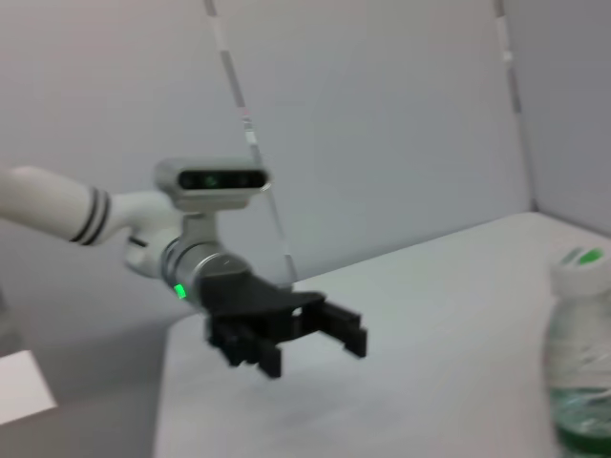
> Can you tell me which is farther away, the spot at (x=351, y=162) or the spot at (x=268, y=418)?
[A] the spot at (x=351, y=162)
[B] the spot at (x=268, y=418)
A
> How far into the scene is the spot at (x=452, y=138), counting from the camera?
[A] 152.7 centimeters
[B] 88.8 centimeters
B
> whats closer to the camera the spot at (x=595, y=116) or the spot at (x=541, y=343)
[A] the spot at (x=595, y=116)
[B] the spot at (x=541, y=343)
B
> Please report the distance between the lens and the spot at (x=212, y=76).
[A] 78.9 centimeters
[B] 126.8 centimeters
A
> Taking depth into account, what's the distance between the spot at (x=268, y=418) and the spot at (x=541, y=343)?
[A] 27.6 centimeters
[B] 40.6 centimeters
A
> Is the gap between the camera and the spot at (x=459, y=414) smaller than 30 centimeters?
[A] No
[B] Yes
A
